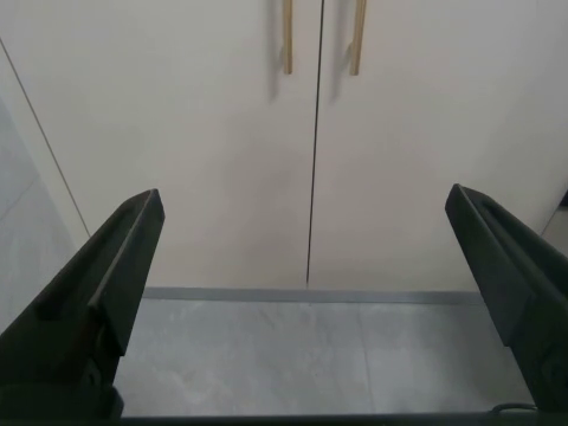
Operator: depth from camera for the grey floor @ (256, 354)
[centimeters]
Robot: 80.0 cm.
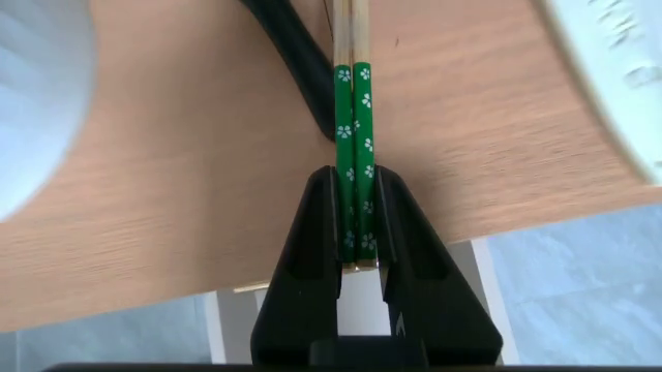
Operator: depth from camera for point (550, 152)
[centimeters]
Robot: 17.2 cm.
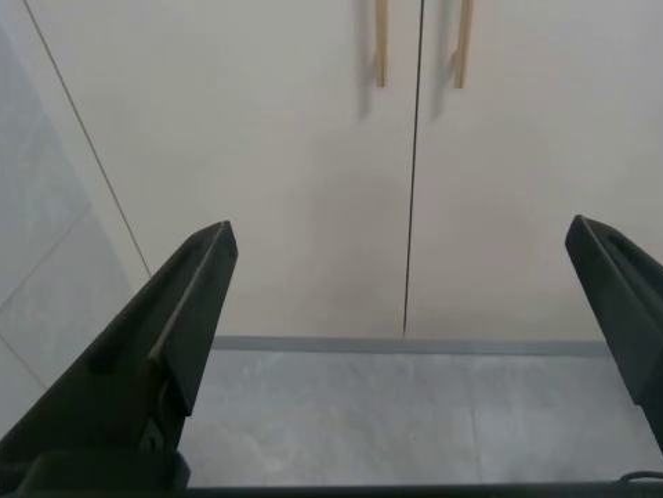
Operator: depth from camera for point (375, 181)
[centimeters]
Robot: 57.6 cm.
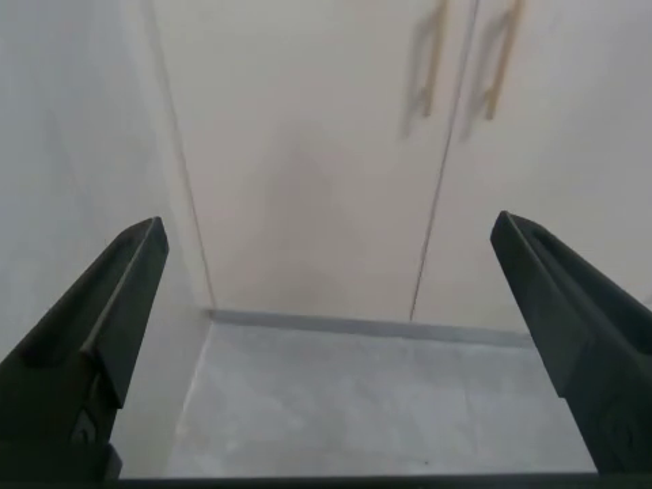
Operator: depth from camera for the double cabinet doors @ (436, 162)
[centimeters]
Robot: 66.5 cm.
